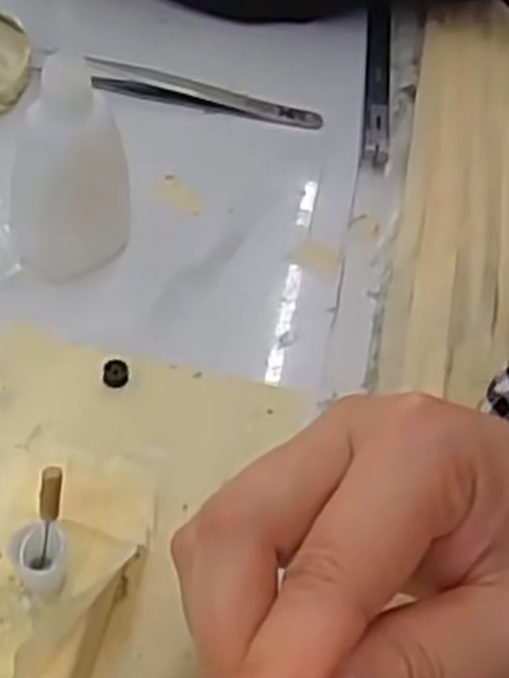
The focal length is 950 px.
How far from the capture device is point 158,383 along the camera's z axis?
32.2cm

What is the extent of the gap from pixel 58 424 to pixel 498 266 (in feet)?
0.579

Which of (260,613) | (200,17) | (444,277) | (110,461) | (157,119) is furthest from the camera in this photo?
(200,17)

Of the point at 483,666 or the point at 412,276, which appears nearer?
the point at 483,666

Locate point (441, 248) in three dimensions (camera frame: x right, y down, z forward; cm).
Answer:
(7.1, -3.4, 36.9)

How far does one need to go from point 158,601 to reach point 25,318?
11.6cm

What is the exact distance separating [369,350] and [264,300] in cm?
4.4

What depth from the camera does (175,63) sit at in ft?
1.441

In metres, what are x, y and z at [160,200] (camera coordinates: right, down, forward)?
(-0.038, -0.056, 0.383)

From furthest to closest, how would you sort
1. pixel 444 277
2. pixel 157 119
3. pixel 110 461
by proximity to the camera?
pixel 157 119, pixel 444 277, pixel 110 461

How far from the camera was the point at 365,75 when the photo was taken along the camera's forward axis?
0.446m

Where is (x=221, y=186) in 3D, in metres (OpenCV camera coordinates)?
(-0.014, -0.062, 0.390)

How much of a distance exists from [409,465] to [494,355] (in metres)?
0.163

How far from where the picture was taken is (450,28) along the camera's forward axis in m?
0.463

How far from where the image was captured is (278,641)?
0.580ft

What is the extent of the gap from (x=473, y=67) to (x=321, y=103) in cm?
7.7

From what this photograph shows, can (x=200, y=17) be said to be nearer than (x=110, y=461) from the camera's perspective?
No

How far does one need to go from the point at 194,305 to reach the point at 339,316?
0.175 feet

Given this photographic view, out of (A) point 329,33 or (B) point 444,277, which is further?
(A) point 329,33

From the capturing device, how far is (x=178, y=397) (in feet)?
1.050

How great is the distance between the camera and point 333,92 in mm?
433

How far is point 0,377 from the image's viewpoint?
0.313 m

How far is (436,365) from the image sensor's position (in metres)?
0.338
